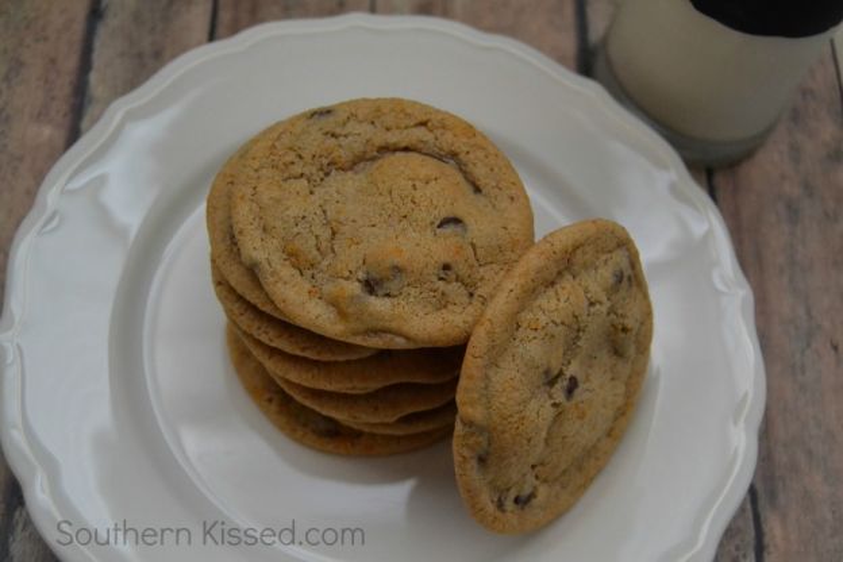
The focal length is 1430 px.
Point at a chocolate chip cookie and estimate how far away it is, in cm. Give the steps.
Pixel: (553, 377)
Edges: (496, 528), (607, 223)
Size in the image = sqrt((607 - 496)^2 + (528 - 223)^2) = 325 px
True size ≈ 8.8 cm
Distance from the camera = focal length * true size / size in the image = 1430 * 8.8 / 325 = 38.7 cm
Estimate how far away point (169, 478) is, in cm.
40.7
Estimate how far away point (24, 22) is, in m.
0.51
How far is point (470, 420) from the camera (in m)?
0.37
